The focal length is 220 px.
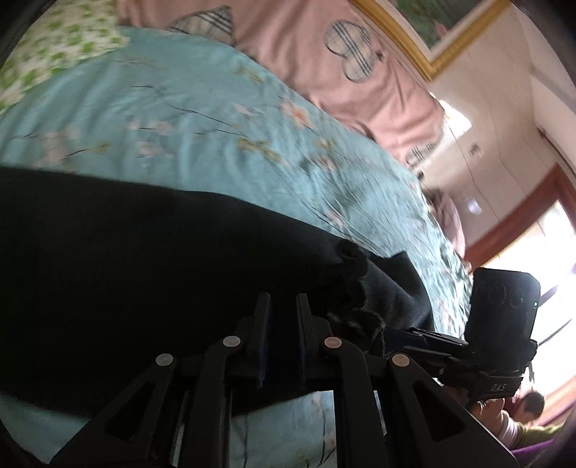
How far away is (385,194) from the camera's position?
1.510 feet

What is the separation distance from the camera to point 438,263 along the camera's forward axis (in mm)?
444

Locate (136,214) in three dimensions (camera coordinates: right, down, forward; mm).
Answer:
(-88, -16, 112)

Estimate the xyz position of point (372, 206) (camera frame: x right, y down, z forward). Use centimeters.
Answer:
(16.5, -6.5, 38.4)

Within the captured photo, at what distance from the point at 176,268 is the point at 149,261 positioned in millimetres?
16

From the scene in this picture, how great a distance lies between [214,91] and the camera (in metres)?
0.300

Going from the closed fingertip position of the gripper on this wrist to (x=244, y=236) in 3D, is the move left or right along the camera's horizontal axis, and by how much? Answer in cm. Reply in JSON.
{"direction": "left", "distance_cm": 2.6}

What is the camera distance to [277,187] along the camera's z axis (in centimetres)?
26.0

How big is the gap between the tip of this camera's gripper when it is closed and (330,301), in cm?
4.2

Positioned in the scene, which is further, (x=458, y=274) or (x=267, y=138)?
(x=458, y=274)

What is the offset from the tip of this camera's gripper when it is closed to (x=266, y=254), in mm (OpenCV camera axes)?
(-11, -26, 21)

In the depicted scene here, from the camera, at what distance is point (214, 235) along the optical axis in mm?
138

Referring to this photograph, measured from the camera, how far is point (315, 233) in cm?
19.3

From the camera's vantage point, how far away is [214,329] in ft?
0.382

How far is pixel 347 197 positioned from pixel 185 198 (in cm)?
28.1

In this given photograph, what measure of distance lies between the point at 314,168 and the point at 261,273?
0.263 m

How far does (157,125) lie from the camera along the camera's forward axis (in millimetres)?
193

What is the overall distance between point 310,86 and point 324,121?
11.3cm

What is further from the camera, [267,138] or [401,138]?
[401,138]

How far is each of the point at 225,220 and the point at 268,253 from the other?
3.8cm

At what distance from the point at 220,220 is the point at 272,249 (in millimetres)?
42

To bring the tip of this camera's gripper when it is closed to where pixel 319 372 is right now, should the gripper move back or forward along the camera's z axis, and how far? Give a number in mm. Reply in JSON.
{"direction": "back", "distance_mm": 66}

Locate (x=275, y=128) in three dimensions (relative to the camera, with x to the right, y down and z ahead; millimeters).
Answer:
(-13, -198, 353)

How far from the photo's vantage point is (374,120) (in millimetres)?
606

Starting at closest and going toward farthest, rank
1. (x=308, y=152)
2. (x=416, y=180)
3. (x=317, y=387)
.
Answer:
1. (x=317, y=387)
2. (x=308, y=152)
3. (x=416, y=180)

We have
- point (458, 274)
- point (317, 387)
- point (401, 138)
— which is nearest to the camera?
point (317, 387)

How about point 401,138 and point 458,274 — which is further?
point 401,138
